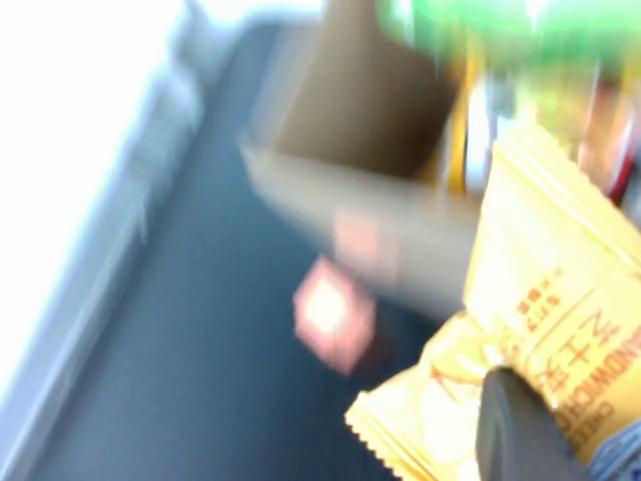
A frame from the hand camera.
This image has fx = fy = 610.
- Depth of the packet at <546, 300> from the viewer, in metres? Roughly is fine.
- around 0.12 metres
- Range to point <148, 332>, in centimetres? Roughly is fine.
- around 53 centimetres
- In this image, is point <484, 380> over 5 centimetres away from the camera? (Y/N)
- Y
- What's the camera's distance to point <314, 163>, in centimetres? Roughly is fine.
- around 38 centimetres
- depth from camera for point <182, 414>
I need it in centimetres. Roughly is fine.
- around 48 centimetres
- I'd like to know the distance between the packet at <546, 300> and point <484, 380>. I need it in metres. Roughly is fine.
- around 0.02 metres
